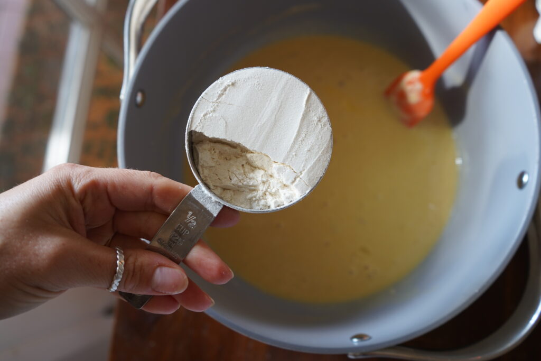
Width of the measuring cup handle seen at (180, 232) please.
1.8 cm

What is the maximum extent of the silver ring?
2.1 cm

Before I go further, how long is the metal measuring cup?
14.0 cm

